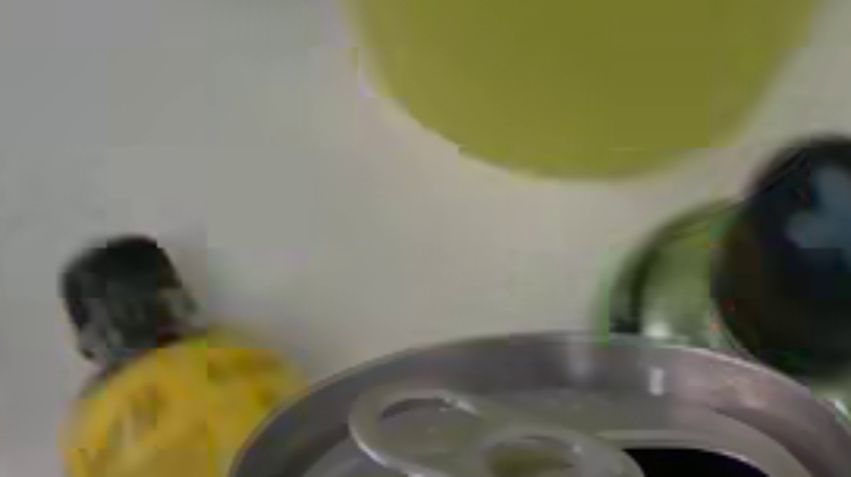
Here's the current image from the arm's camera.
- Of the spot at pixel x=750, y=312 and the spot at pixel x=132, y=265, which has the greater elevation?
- The spot at pixel x=750, y=312 is higher.
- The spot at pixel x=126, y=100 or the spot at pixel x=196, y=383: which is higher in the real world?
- The spot at pixel x=196, y=383 is higher.
